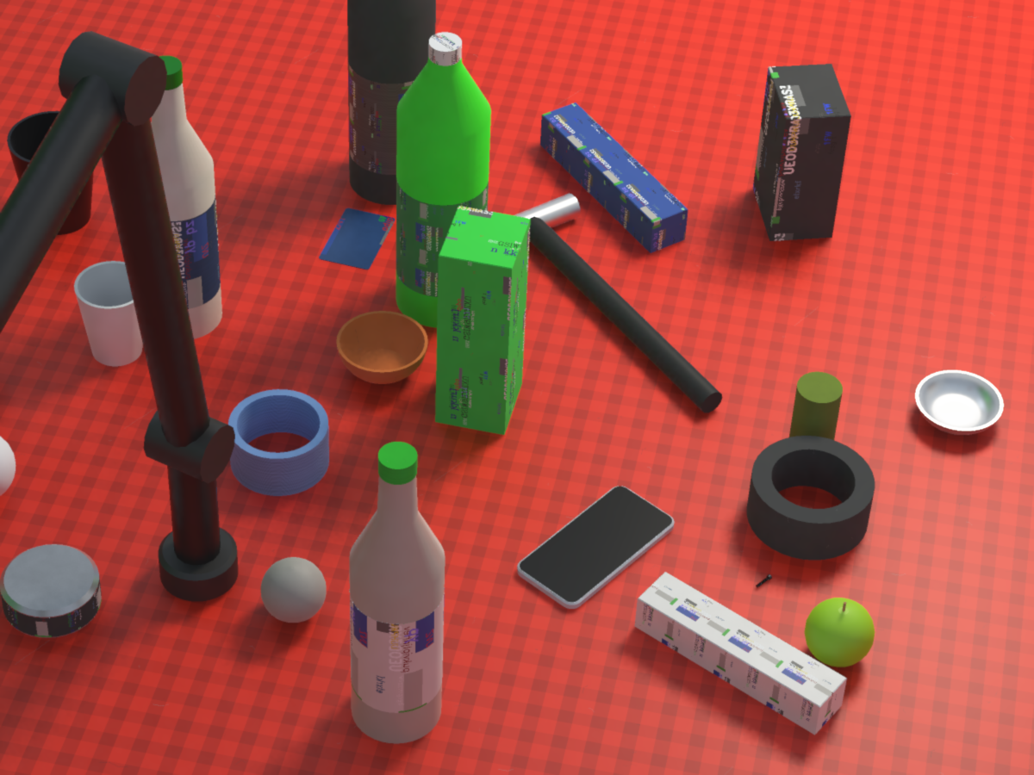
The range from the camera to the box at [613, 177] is nine feet.
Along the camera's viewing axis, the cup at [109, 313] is eight feet out.
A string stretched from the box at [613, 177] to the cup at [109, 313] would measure two feet.
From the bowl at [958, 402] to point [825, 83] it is one foot.
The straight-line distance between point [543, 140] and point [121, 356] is two feet.
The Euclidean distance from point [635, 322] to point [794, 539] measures one foot.
